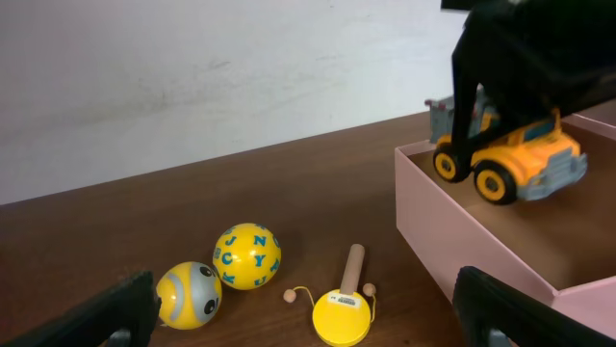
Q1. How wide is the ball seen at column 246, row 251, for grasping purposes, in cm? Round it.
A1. Roughly 6 centimeters.

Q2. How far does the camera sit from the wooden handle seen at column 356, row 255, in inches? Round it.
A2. The wooden handle seen at column 356, row 255 sits about 12 inches away.

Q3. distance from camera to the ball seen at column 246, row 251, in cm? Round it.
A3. Estimated at 28 centimeters.

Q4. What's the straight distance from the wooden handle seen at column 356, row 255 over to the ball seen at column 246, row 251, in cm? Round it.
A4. About 11 centimeters, straight-line.

